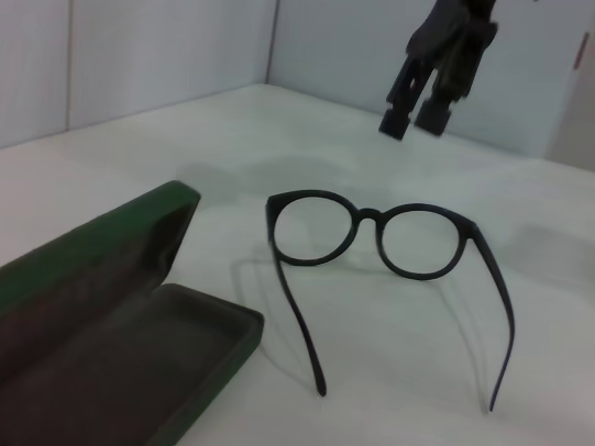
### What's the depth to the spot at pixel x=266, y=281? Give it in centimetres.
Its depth is about 43.4 centimetres.

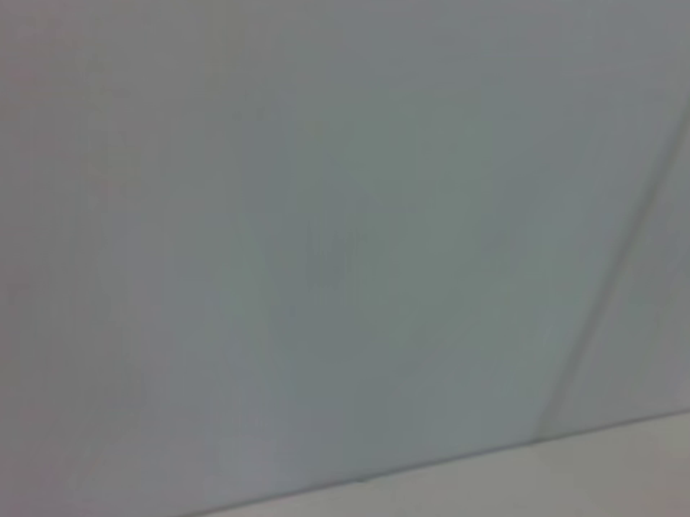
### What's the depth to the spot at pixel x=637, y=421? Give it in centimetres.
Its depth is about 59.1 centimetres.

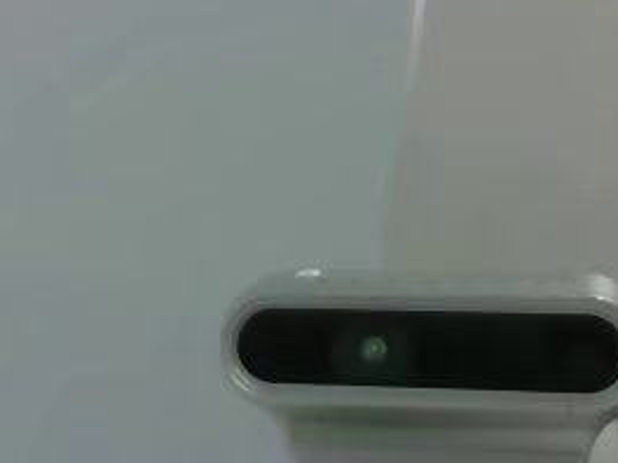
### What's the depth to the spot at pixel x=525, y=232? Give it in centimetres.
Its depth is about 171.6 centimetres.

